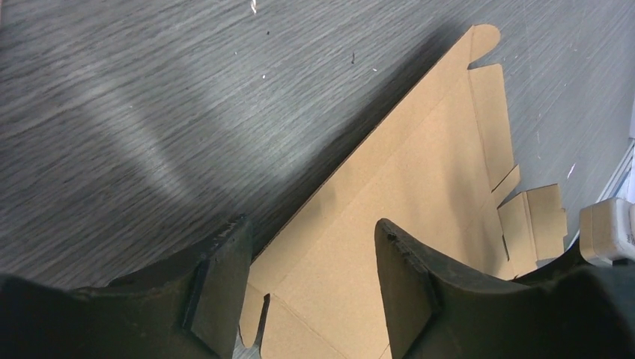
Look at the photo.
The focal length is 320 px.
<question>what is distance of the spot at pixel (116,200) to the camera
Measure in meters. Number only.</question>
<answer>0.117</answer>
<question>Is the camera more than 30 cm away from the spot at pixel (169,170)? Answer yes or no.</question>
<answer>No</answer>
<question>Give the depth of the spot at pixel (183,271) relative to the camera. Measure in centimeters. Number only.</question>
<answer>8.0</answer>
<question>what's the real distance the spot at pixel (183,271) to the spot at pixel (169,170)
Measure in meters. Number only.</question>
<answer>0.058</answer>
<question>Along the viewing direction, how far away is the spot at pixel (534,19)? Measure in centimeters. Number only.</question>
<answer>28.0</answer>
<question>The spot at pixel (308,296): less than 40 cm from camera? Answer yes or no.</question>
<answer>Yes</answer>
